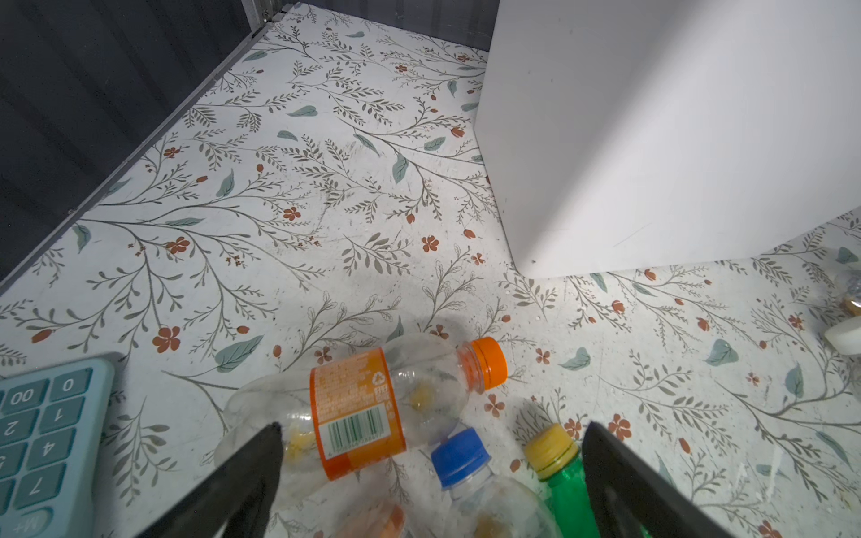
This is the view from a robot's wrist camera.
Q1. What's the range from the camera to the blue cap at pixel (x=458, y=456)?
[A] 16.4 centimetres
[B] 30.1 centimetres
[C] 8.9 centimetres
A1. [A]

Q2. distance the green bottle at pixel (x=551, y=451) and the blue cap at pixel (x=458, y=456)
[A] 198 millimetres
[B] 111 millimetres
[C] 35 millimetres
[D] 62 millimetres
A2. [D]

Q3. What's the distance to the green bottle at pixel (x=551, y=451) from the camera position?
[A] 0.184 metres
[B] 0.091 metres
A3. [A]

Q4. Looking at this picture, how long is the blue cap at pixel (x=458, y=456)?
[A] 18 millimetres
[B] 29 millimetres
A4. [B]

